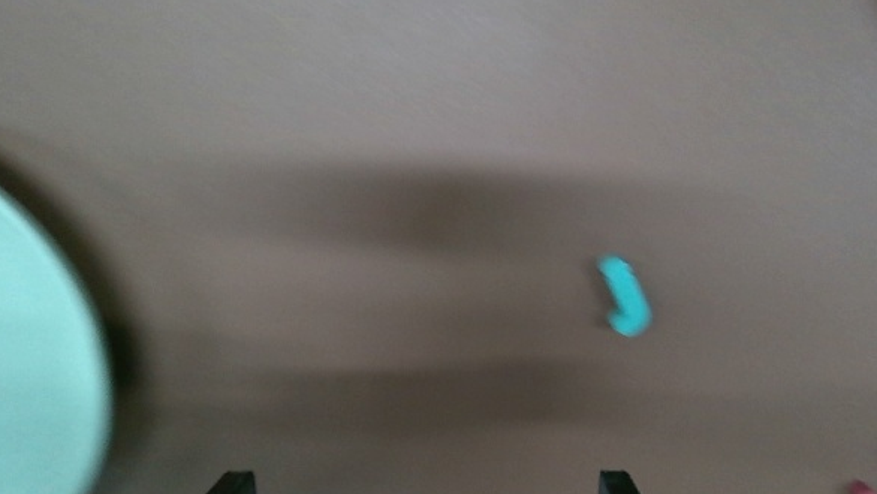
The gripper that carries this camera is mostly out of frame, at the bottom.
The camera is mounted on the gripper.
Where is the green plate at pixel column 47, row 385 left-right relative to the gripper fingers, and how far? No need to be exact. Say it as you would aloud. Fifteen centimetres to the left
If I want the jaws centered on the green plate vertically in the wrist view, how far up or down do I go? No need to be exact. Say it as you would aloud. One centimetre up
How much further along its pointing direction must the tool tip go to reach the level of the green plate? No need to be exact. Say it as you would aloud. Six centimetres
